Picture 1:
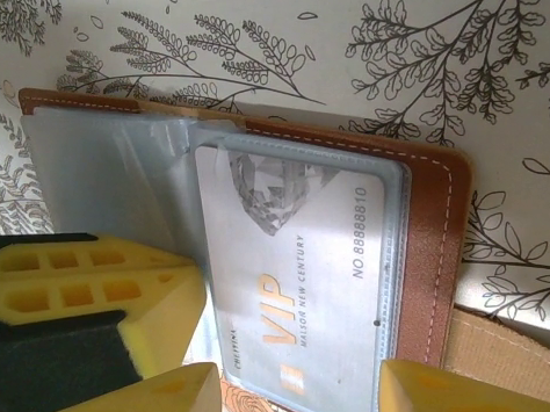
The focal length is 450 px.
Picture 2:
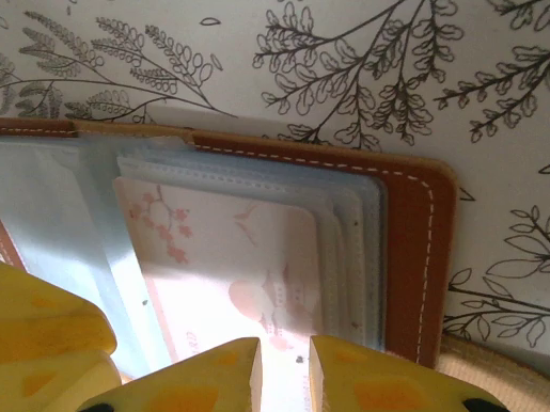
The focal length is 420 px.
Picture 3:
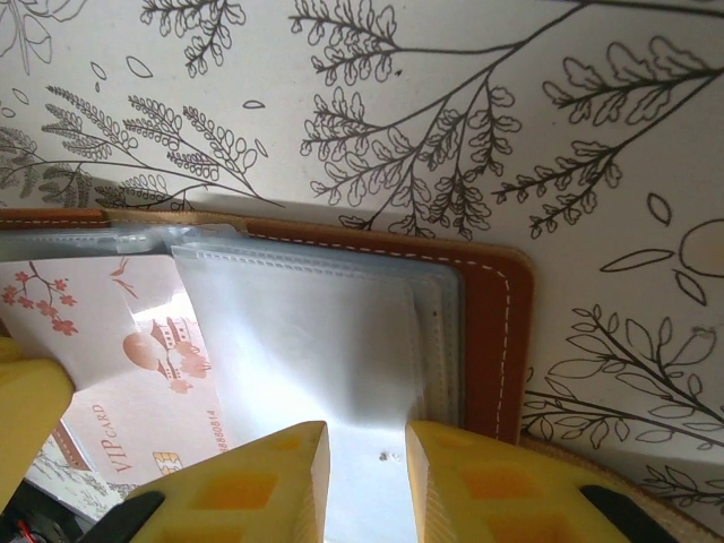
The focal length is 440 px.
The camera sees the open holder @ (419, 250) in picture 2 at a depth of 0.080 m.
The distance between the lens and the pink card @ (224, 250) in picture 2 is 0.096 m.
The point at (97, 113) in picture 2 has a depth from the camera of 0.116 m.
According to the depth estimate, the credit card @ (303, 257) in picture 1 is 0.120 m from the camera.
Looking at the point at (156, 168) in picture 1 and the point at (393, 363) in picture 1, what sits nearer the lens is the point at (393, 363) in picture 1.
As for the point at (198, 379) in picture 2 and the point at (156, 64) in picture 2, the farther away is the point at (156, 64) in picture 2.
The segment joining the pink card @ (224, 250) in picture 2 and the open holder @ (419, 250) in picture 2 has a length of 0.042 m.
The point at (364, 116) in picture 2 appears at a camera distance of 0.077 m.
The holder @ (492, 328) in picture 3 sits 0.076 m from the camera.
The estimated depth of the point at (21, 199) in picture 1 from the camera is 0.226 m.
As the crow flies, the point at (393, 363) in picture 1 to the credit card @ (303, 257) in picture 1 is 0.041 m.
